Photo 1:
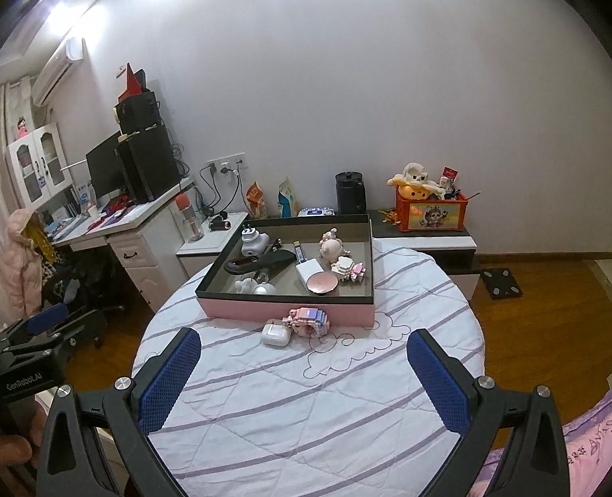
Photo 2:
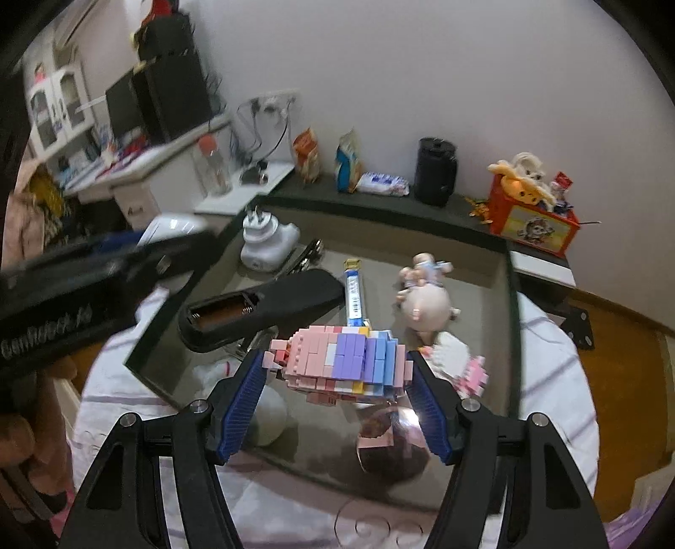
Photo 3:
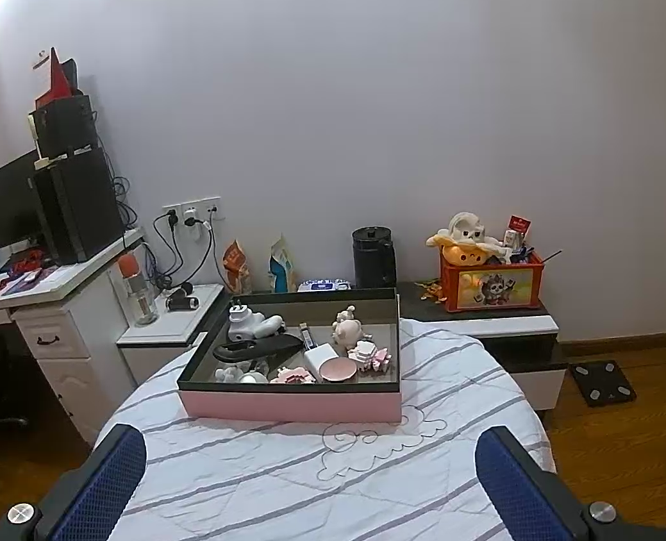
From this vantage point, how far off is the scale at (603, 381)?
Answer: 51.9 inches
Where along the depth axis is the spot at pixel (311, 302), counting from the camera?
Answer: 25.8 inches
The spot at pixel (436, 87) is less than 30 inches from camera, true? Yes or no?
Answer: no
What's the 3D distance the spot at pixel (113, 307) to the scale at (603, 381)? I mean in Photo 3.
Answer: 76.5 inches
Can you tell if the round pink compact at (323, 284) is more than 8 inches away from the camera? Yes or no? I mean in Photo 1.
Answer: yes
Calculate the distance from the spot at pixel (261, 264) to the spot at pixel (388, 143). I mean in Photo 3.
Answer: 25.8 inches
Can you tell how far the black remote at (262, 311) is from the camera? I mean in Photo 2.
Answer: 7.5 inches
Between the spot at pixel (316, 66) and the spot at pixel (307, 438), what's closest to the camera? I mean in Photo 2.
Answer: the spot at pixel (307, 438)
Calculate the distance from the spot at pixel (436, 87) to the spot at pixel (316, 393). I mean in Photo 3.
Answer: 44.2 inches
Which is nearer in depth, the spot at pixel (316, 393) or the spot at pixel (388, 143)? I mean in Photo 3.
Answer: the spot at pixel (316, 393)
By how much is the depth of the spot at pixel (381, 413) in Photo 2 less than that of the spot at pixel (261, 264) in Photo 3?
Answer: 54.0 inches
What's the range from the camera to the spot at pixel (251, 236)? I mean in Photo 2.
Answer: 9.9 inches
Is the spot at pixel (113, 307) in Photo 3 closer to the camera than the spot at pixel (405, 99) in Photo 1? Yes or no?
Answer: no
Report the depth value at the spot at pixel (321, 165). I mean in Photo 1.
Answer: 48.1 inches
